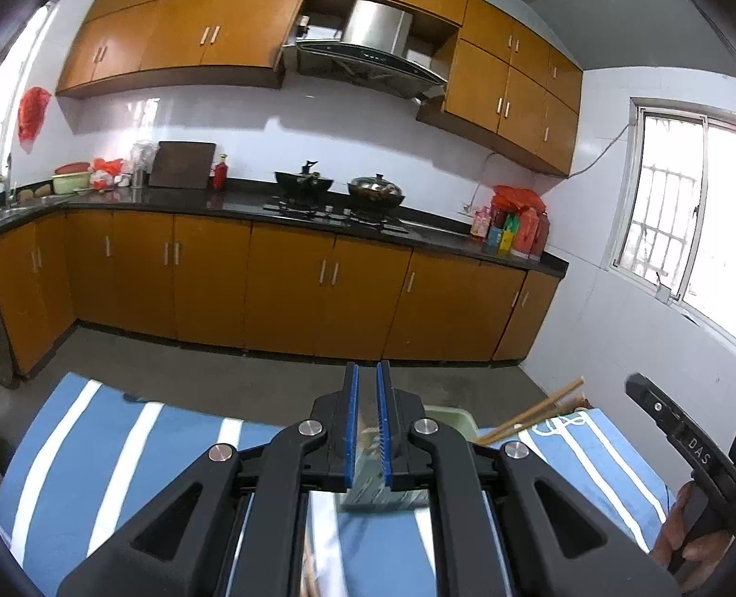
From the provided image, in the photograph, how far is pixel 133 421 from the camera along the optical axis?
296mm

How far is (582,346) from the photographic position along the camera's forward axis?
1513 mm

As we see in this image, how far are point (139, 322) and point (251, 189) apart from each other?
1.029 m

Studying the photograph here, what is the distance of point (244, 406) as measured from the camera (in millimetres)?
1163

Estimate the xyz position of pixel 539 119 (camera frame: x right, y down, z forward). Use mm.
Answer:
(1150, -1198, 1437)

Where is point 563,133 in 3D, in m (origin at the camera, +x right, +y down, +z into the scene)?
(1.414, -1.191, 1.506)

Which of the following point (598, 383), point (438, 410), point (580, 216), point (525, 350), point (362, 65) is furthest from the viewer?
point (525, 350)

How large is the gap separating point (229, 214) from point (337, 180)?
805mm

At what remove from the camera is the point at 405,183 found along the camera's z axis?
1832mm

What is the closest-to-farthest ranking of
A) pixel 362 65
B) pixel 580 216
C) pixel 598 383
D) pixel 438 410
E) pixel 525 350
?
pixel 438 410, pixel 362 65, pixel 598 383, pixel 580 216, pixel 525 350

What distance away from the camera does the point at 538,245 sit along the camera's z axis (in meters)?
1.845

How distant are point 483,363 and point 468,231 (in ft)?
3.236

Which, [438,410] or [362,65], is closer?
[438,410]

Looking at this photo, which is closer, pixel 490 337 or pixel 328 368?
pixel 328 368

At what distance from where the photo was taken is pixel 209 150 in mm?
1422

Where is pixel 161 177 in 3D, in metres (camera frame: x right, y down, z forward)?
(-1.288, -0.749, 1.368)

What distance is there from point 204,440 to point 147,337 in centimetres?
143.7

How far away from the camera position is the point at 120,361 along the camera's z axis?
1.081 metres

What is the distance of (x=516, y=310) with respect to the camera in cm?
174.7

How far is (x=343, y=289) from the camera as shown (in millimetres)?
1427

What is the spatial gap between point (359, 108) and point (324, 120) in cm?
23.4

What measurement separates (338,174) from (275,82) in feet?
2.374

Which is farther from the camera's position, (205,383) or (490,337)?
(490,337)
